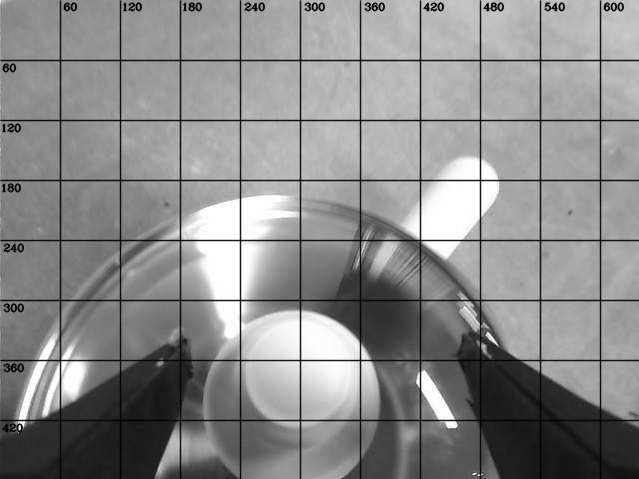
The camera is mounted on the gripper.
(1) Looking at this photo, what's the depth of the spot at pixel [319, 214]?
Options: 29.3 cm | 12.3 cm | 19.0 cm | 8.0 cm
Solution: 19.0 cm
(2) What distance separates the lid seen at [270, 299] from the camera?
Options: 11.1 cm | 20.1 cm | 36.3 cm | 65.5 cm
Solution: 20.1 cm
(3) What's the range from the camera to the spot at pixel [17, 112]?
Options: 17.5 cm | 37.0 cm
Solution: 37.0 cm
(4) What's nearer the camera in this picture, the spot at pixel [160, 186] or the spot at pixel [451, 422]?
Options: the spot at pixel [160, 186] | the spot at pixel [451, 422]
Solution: the spot at pixel [451, 422]
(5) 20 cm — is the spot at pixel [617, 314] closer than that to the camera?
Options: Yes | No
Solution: No
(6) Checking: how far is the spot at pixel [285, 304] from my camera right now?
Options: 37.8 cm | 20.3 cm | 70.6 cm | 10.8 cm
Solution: 20.3 cm
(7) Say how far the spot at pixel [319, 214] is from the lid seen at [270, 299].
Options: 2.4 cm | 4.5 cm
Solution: 4.5 cm
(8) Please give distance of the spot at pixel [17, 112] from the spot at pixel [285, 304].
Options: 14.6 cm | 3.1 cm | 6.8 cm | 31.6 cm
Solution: 31.6 cm
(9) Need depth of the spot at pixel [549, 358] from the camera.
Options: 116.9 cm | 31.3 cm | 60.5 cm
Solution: 31.3 cm
